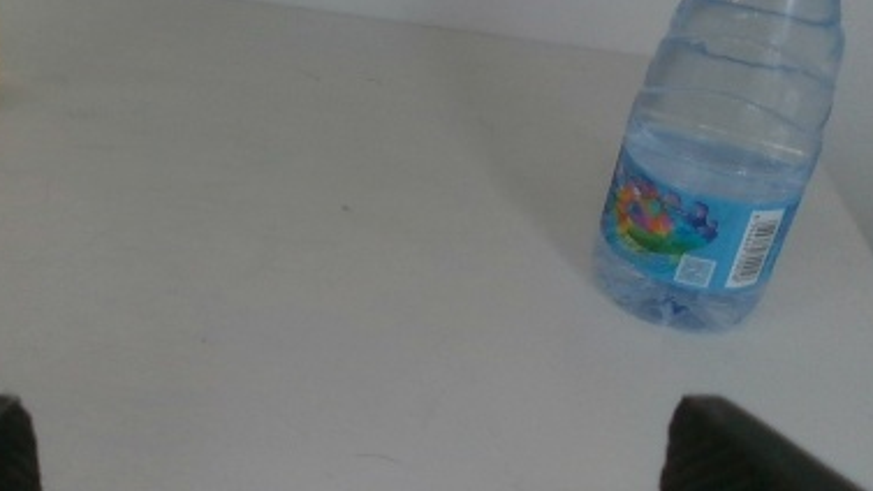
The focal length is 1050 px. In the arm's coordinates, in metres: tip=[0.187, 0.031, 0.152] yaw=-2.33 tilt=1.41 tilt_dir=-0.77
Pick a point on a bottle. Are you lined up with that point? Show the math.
Bottle: pixel (721, 149)
Going straight down, the gripper lands: below the picture
Offset right in the picture ~ 0.143 m
Offset up in the picture ~ 0.235 m
Picture right, in the arm's axes = (cos(yaw), sin(yaw)) = (cos(-2.33), sin(-2.33)) = (-0.688, -0.725)
Picture up, in the arm's axes = (-sin(yaw), cos(yaw)) = (0.725, -0.688)
Move = offset right * picture right + offset up * picture up = 0.143 * (-0.688, -0.725) + 0.235 * (0.725, -0.688) = (0.072, -0.265) m
Goal = tip + move = (0.187, 0.031) + (0.072, -0.265) = (0.259, -0.234) m
Distance to move = sqrt(0.072**2 + (-0.265)**2) = 0.275 m
Lined up (within 0.02 m)? 0.275 >= 0.02, so no
